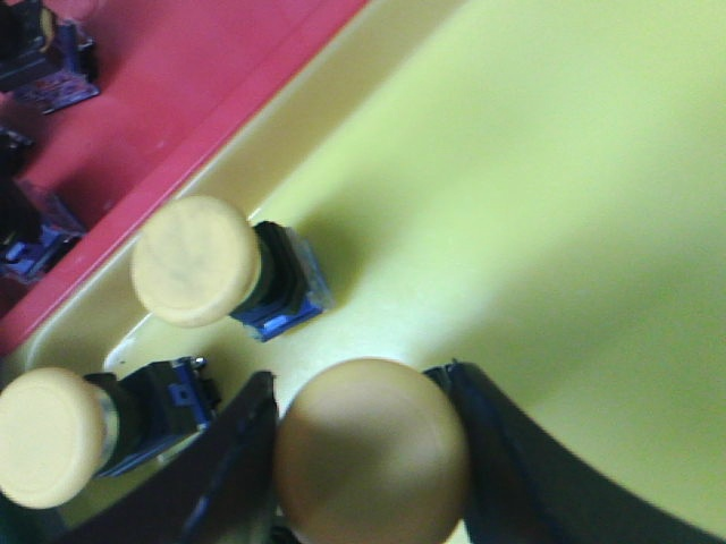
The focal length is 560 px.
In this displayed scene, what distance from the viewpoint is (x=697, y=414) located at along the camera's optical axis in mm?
188

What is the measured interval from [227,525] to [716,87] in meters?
0.22

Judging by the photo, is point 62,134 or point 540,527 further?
point 62,134

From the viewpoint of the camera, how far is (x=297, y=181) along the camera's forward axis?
23.8 centimetres

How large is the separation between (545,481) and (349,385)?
0.121 ft

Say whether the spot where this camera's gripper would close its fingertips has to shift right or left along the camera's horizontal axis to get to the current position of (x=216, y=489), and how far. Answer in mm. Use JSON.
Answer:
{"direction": "left", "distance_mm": 21}

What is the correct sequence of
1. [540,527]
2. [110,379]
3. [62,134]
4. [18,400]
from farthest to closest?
[62,134] > [110,379] > [18,400] > [540,527]

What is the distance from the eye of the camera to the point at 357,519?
0.09m

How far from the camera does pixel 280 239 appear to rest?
0.656 feet

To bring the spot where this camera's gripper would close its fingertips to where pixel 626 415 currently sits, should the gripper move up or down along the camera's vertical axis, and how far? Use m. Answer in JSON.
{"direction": "down", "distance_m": 0.022}

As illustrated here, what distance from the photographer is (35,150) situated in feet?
0.90

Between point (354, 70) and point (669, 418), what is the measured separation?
6.71 inches

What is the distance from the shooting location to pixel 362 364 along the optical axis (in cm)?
10.2

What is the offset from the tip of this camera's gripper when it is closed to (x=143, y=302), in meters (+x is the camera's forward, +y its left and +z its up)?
(0.044, 0.065, 0.020)

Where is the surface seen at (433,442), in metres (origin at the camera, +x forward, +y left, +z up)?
(0.092, -0.012, -0.030)

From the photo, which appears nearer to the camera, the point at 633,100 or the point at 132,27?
the point at 633,100

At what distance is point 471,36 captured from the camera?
0.756ft

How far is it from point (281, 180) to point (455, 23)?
9.7 cm

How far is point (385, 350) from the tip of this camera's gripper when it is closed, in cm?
10.1

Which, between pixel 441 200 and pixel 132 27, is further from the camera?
pixel 132 27

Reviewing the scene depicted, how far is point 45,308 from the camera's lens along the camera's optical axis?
0.22m

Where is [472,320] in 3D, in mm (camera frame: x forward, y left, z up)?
(212, -43, -23)

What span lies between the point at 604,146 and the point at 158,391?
18.4cm

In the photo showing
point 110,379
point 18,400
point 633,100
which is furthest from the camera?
point 633,100

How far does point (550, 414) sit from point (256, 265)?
0.12 metres

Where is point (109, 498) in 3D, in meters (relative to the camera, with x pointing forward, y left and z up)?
(0.204, 0.090, -0.086)

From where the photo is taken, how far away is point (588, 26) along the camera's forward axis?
0.22 metres
